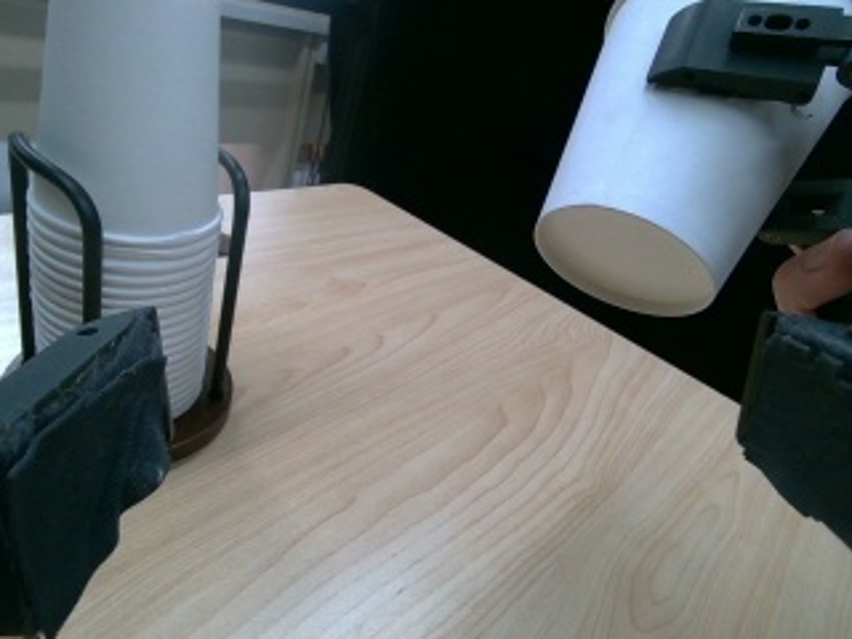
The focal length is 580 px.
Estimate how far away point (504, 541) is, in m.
0.282
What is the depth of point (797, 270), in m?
0.179
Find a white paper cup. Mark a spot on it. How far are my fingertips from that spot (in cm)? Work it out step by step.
Where the fingertips would meet: at (443, 358), depth ≈ 11.4 cm
White paper cup: at (682, 161), depth ≈ 14.7 cm
Ahead = object depth - fingertip depth = 14.7 - 11.4 = 3.3 cm
Right of the fingertips ≈ 6.4 cm
Down from the fingertips ≈ -4.8 cm
Straight-line distance = sqrt(ahead^2 + right^2 + down^2) = sqrt(3.3^2 + 6.4^2 + (-4.8)^2) = 8.7 cm
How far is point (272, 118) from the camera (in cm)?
182.7
